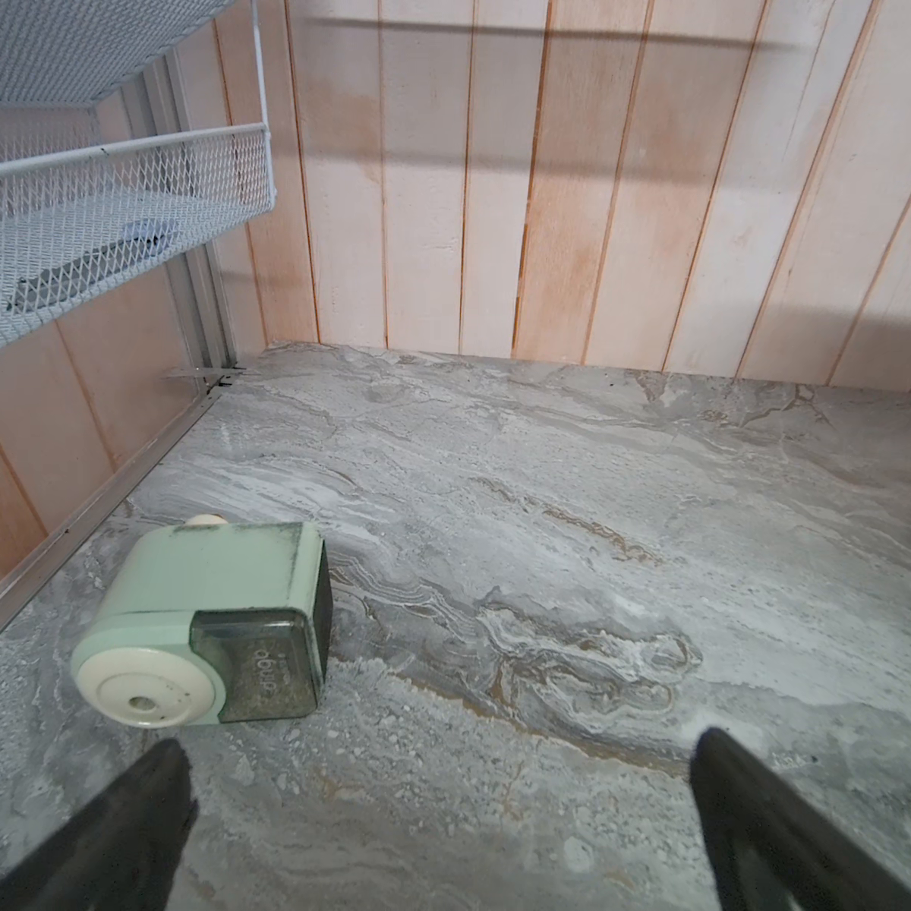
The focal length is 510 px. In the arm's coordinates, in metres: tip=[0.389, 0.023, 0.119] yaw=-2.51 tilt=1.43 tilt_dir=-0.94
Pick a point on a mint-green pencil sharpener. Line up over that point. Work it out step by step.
Mint-green pencil sharpener: at (206, 623)
Where the gripper would land: below the image
Error right in the image: about -0.081 m
Error up in the image: about 0.073 m
Image right, in the arm's axes = (cos(yaw), sin(yaw)) = (cos(-2.51), sin(-2.51)) = (-0.807, -0.590)
Image up, in the arm's axes = (-sin(yaw), cos(yaw)) = (0.590, -0.807)
Move = error right * image right + error up * image up = -0.081 * (-0.807, -0.590) + 0.073 * (0.590, -0.807) = (0.108, -0.011) m
Goal = tip + move = (0.389, 0.023) + (0.108, -0.011) = (0.497, 0.012) m
Distance to move = sqrt(0.108^2 + (-0.011)^2) = 0.109 m
Lined up already (within 0.02 m)? 0.109 >= 0.02, so no
